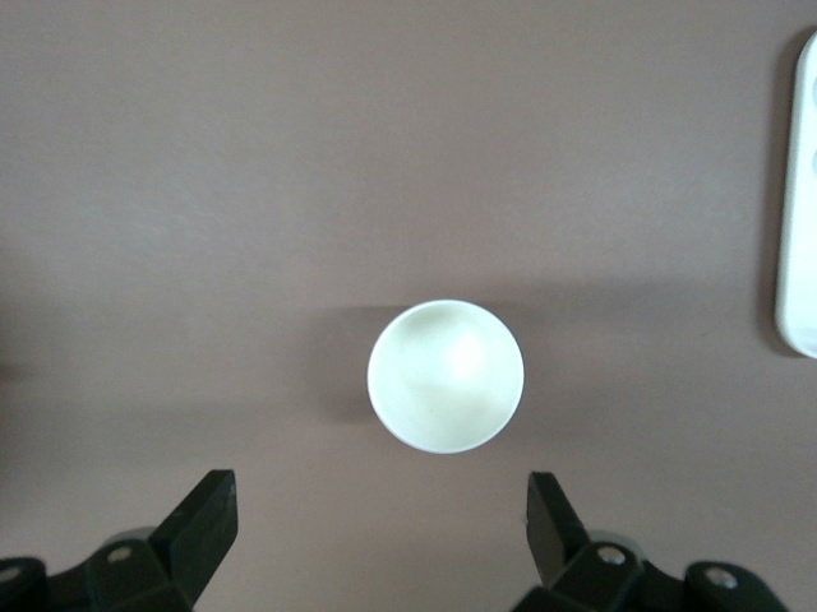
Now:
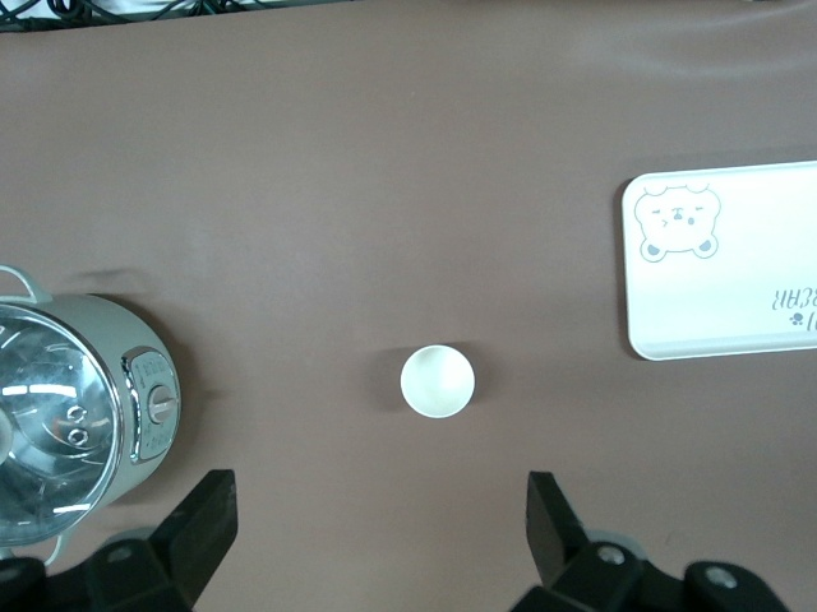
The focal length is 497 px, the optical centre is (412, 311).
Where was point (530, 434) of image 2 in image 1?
[588, 473]
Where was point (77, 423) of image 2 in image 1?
out of view
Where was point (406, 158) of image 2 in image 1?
out of view
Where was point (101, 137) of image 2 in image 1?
out of view
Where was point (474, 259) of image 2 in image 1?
[518, 150]
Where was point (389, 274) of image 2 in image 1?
[359, 165]
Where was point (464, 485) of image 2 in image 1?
[465, 555]
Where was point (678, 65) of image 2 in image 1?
out of view
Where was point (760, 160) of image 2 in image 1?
out of view
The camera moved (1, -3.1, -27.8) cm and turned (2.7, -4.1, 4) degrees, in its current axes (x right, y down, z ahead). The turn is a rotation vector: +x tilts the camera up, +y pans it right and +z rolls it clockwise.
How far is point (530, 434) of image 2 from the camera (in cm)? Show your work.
In image 1: (588, 473)
Lens distortion: small
With the camera's turn undone = (588, 473) rotated by (-2.7, 4.1, -4) degrees = (645, 490)
Parallax in x = 645 - 530 = 115 px
Pixels from centre = 645 - 412 = 233 px
Depth = (focal length * move right - pixels from centre * move ahead) / parallax = (497 * 1 - 233 * (-27.8)) / 115 = (497 - (-6477.4)) / 115 = 6974.4 / 115 = 60.6 cm
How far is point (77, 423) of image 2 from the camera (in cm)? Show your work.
In image 1: out of view, so can't triangulate
Depth ≈ 54.4 cm
